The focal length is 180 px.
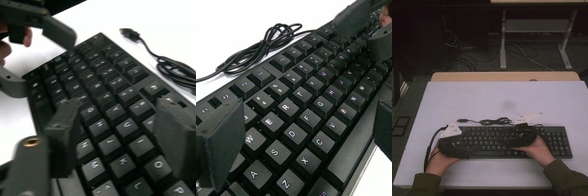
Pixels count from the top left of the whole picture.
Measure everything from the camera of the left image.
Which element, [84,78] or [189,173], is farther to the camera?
[84,78]

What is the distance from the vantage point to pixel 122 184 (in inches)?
4.59

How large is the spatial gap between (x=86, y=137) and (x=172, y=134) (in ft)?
0.272

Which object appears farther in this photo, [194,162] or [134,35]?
[134,35]

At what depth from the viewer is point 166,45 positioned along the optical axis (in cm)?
22.4

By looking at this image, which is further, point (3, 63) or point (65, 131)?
point (3, 63)

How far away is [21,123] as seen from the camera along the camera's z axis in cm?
20.3

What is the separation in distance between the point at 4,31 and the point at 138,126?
183 millimetres

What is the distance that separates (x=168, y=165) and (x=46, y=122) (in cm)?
11.3

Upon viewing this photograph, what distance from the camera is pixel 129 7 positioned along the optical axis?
1.035 feet

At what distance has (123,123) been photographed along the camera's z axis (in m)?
0.143

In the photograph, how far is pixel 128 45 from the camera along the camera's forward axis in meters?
0.244

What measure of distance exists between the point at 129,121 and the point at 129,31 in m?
0.157

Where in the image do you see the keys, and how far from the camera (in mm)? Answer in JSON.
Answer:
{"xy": [111, 118], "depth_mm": 149}

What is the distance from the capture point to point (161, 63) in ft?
0.626

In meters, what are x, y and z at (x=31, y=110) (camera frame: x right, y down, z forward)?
(-0.072, 0.014, 0.193)

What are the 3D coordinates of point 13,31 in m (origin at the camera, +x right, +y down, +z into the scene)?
(-0.094, -0.074, 0.198)

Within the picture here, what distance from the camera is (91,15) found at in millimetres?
333
